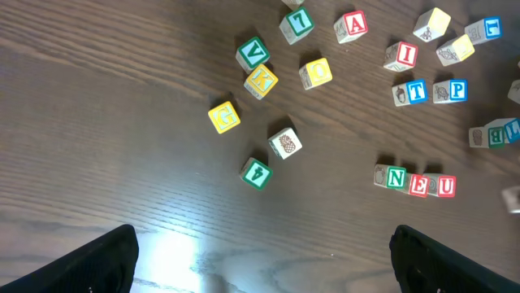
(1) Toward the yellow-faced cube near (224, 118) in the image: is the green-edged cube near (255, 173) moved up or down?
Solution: Up
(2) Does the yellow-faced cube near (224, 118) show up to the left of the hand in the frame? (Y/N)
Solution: Y
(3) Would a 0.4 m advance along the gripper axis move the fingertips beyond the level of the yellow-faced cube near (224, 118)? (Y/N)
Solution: Y
